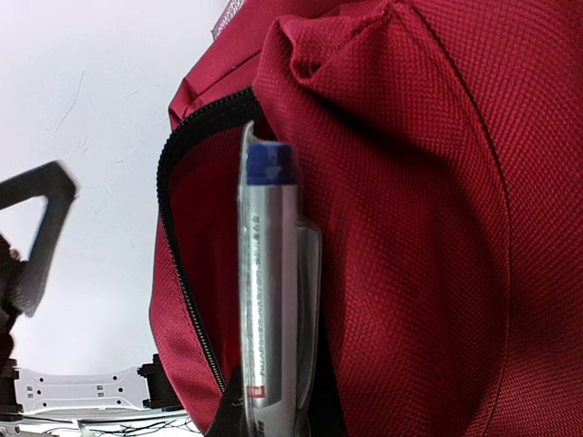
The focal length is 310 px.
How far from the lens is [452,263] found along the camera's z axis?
0.230ft

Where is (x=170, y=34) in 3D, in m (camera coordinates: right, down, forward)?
(-0.204, -0.331, 0.469)

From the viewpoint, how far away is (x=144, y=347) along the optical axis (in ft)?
1.898

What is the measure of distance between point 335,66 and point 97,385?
1.505ft

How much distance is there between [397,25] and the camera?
6.2cm

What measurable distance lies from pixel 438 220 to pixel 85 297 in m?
0.631

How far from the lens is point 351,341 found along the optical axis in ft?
0.206

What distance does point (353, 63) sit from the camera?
0.212 ft

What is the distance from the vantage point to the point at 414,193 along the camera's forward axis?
7.0cm

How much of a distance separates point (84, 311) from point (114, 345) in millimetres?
98

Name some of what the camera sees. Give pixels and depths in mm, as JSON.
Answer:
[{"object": "marker pack", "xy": [269, 273], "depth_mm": 55}]

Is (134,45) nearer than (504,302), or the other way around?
(504,302)

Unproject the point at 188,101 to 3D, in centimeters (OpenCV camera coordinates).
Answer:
(-6.3, -7.6, 18.7)

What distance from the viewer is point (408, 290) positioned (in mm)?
62

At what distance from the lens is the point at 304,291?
62 millimetres

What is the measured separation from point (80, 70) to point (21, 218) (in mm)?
283

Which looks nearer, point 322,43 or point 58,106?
point 322,43

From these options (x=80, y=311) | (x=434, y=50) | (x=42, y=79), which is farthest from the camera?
(x=80, y=311)
